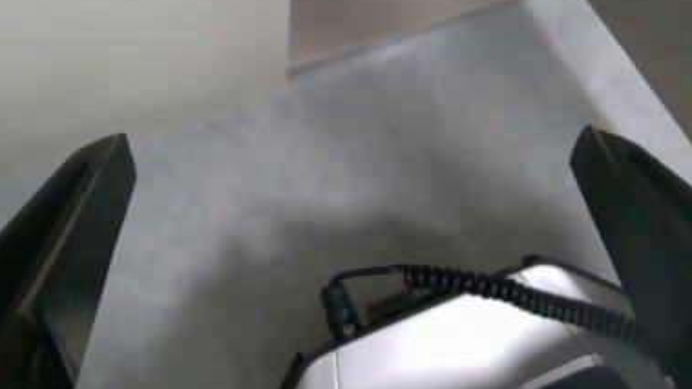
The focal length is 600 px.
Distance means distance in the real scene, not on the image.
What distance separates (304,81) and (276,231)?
0.664 feet

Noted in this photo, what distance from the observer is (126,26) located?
1.310 ft

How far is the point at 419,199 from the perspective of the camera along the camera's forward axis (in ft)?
2.574

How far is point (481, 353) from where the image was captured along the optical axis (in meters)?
0.521

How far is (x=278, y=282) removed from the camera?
74.7 centimetres

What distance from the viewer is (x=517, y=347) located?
524mm

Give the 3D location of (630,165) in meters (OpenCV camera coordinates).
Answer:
(0.059, -0.006, 0.126)

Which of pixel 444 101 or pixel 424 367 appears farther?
pixel 444 101

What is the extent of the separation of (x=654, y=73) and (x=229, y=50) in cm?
49.1

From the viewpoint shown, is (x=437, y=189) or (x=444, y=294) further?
(x=437, y=189)

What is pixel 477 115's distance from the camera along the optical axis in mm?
813

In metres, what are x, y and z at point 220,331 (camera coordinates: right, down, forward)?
(-0.155, 0.168, 0.730)

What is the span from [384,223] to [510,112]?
0.233 metres

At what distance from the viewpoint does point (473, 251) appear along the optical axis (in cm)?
78.3

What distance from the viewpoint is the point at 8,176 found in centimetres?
60.3

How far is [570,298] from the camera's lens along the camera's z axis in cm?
52.6

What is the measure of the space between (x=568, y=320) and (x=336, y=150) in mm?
369

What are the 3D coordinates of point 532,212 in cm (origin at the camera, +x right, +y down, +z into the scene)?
(24.4, 2.3, 80.0)

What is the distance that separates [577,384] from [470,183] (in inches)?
12.75

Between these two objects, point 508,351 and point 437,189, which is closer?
point 508,351

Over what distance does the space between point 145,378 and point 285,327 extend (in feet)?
0.587
